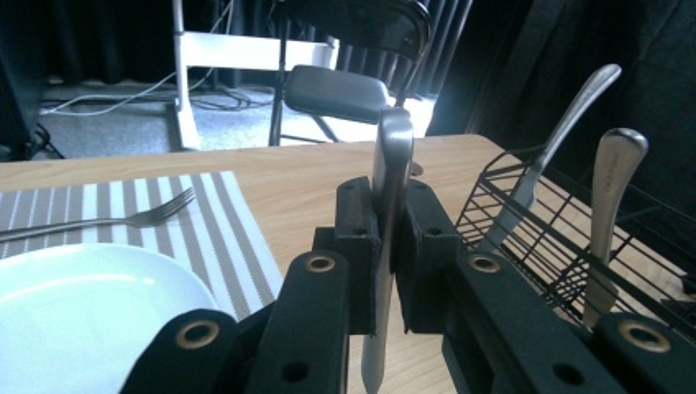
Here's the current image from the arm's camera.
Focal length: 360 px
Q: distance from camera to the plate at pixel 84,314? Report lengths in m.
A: 0.254 meters.
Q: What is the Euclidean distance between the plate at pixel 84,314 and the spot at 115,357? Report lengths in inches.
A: 1.8 inches.
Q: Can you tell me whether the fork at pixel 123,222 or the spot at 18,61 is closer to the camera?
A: The fork at pixel 123,222.
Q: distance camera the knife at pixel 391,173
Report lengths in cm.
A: 8.4 centimeters.
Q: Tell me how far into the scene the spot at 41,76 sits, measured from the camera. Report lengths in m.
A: 1.546 meters.
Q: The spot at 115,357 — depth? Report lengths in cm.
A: 23.6 centimeters.
